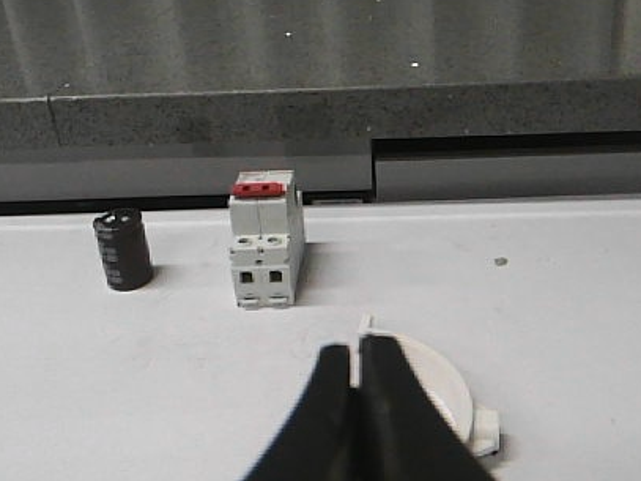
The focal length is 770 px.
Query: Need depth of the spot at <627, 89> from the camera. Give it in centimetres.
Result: The depth is 52.0 cm.
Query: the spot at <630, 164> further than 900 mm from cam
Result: No
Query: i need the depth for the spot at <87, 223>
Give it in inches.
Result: About 23.5 in from the camera.
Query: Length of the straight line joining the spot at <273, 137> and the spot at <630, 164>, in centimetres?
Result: Somewhere around 26.2 cm.
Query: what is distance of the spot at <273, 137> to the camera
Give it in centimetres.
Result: Roughly 56.4 cm.
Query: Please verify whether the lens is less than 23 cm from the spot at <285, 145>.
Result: No
